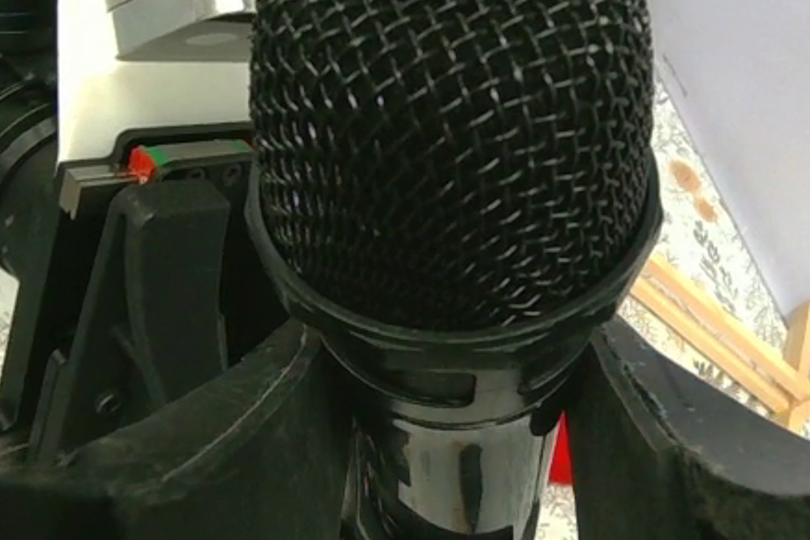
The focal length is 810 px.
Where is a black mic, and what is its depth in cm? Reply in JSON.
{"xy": [456, 210], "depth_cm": 8.3}
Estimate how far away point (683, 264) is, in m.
0.711
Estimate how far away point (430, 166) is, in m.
0.080
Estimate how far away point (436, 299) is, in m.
0.088
